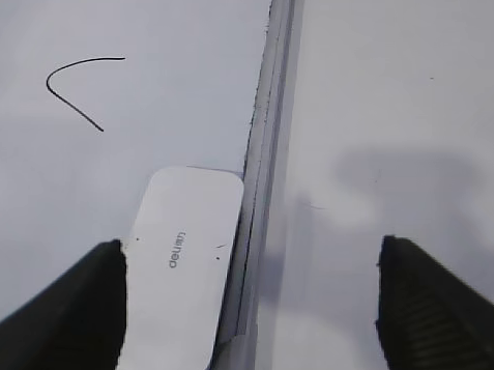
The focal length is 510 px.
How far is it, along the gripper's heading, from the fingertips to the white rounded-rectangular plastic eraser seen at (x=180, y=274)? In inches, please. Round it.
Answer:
6 in ahead.
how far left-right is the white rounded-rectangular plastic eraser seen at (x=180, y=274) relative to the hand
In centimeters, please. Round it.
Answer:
Estimate: 4 cm to the left.
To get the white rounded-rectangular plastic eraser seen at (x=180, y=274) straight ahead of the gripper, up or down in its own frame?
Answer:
You'd move down.
